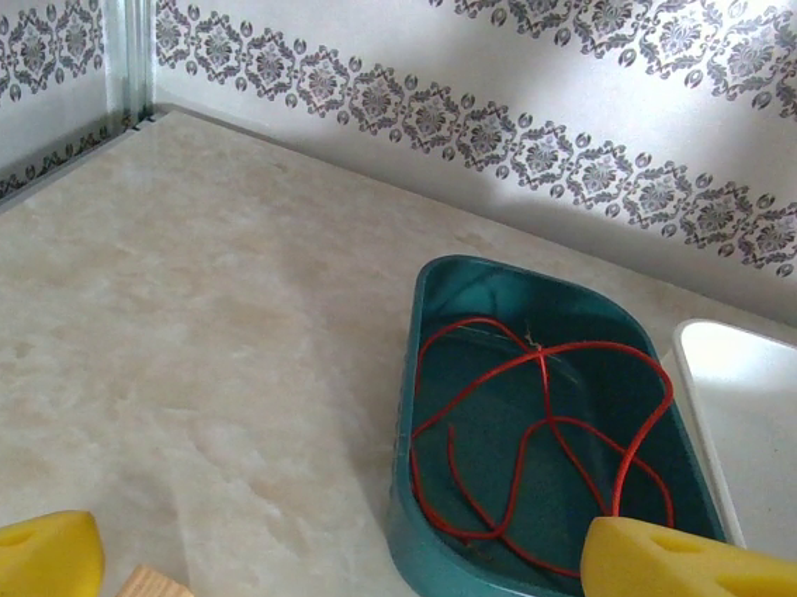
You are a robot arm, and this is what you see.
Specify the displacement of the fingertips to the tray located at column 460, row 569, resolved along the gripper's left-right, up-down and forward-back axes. I'd say 0.049 metres right, 0.111 metres down and 0.093 metres forward.
